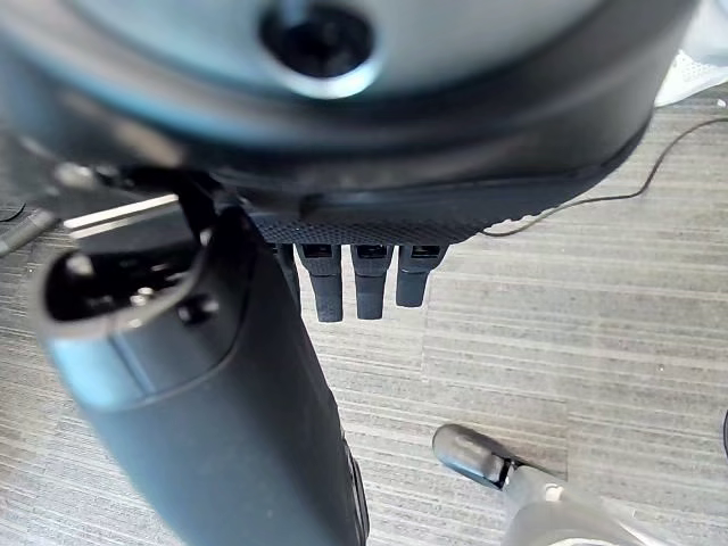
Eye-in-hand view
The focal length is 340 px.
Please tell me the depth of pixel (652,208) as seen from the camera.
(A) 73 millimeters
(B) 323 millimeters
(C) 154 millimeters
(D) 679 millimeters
(D)
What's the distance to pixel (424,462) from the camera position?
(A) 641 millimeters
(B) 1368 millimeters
(A)
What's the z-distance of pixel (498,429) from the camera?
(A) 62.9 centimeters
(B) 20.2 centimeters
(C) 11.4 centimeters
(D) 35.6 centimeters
(A)
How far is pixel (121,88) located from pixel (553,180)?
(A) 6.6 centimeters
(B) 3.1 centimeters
(A)
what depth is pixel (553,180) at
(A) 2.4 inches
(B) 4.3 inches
(A)
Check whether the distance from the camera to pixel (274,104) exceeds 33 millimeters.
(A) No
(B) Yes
(B)
